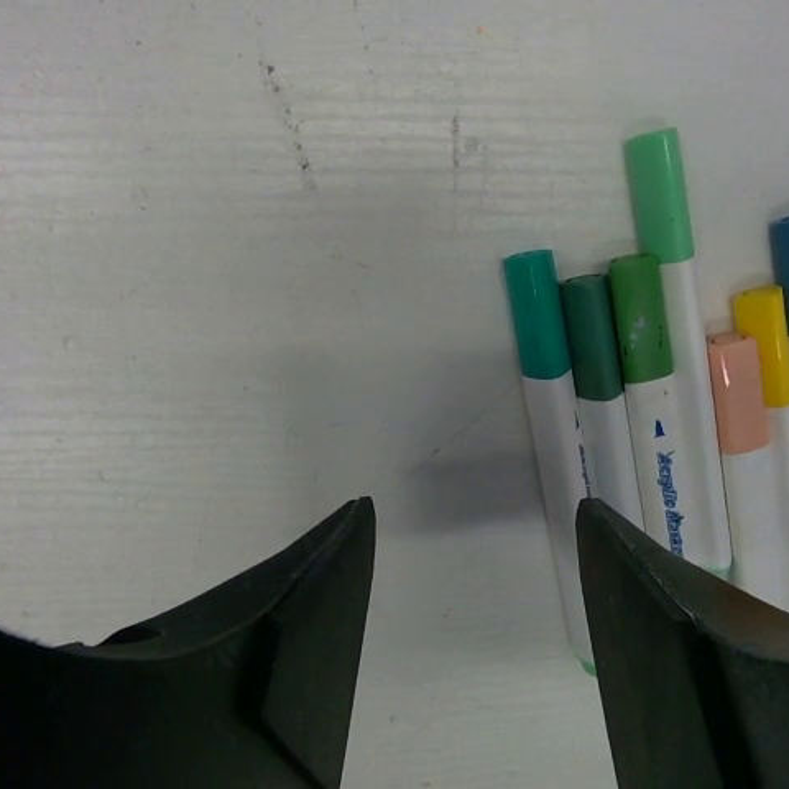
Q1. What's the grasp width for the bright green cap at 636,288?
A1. Around 1.3 cm, I'd say.

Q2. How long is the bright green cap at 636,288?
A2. That's around 3.1 cm.

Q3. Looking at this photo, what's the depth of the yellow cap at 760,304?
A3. It's about 16.4 cm away.

